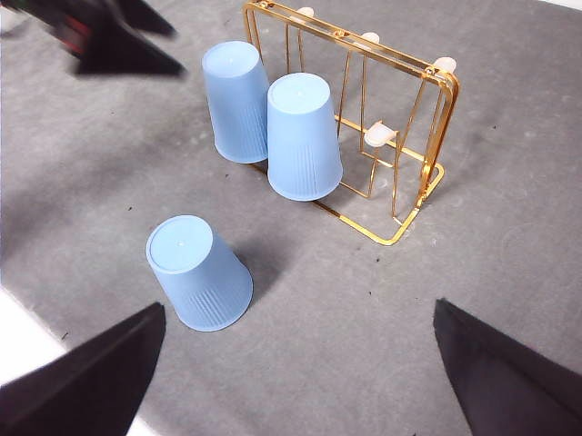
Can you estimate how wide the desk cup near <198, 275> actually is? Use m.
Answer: 0.067 m
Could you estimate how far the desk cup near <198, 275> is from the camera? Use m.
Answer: 0.337 m
